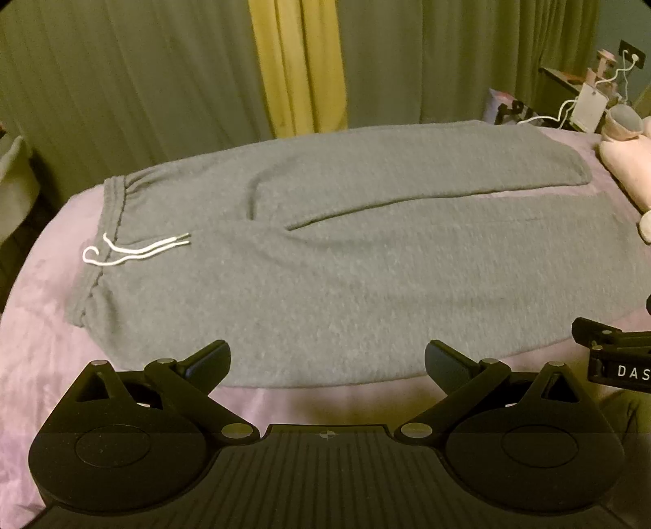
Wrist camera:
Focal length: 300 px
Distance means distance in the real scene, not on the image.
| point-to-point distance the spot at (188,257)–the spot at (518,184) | 22 inches. |
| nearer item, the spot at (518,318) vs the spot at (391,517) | The spot at (391,517). |
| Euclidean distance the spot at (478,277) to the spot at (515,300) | 2 inches. |
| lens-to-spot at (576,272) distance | 14 inches. |
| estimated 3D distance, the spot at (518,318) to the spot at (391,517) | 14 inches. |
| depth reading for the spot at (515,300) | 13 inches. |
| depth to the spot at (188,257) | 15 inches. |
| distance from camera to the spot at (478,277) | 14 inches. |
